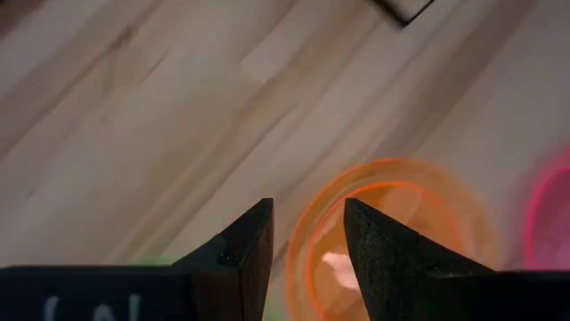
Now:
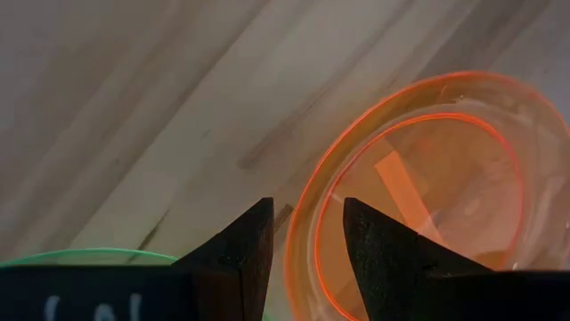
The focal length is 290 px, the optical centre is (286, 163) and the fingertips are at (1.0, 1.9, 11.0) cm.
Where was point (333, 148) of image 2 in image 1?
[316, 203]
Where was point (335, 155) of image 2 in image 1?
[317, 206]
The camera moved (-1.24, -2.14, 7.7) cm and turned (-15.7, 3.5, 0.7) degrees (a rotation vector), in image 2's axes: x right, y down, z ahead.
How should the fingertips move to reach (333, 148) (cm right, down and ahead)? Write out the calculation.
Match in image 1: (316, 203)
Lens distortion: small
Corrected for the turn = (316, 203) rotated by (15.7, -3.5, -0.7) degrees = (298, 123)
Shift in x = 298 − 333 = -35 px
Pixels from centre = 298 − 286 = 12 px
Depth = (focal length × move right − pixels from centre × move ahead) ÷ shift = (290 × (-1.24) − 12 × 7.7) ÷ (-35) = (-359.6 − 92.4) ÷ (-35) = -452 ÷ (-35) = 12.9 cm
Right of the camera = (x − centre x) × depth ÷ focal length = (333 − 286) × 12.9 ÷ 290 = 2.1 cm
Down from the camera = (y − centre y) × depth ÷ focal length = (148 − 163) × 12.9 ÷ 290 = -0.7 cm
From the fingertips = (right, down, depth) − fingertips = (2.1, -0.7, 12.9) − (1.0, 1.9, 11.0) = (1.1, -2.6, 1.9) cm
Would the fingertips close on that exact spot? no
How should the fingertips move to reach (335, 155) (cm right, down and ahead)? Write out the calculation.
Match in image 1: (317, 206)
Lens distortion: small
Corrected for the turn = (317, 206) rotated by (15.7, -3.5, -0.7) degrees = (299, 126)
Shift in x = 299 − 335 = -36 px
Pixels from centre = 299 − 286 = 13 px
Depth = (focal length × move right − pixels from centre × move ahead) ÷ shift = (290 × (-1.24) − 13 × 7.7) ÷ (-36) = (-359.6 − 100.1) ÷ (-36) = -459.7 ÷ (-36) = 12.8 cm
Right of the camera = (x − centre x) × depth ÷ focal length = (335 − 286) × 12.8 ÷ 290 = 2.2 cm
Down from the camera = (y − centre y) × depth ÷ focal length = (155 − 163) × 12.8 ÷ 290 = -0.4 cm
From the fingertips = (right, down, depth) − fingertips = (2.2, -0.4, 12.8) − (1.0, 1.9, 11.0) = (1.2, -2.3, 1.8) cm
Would the fingertips close on that exact spot? no
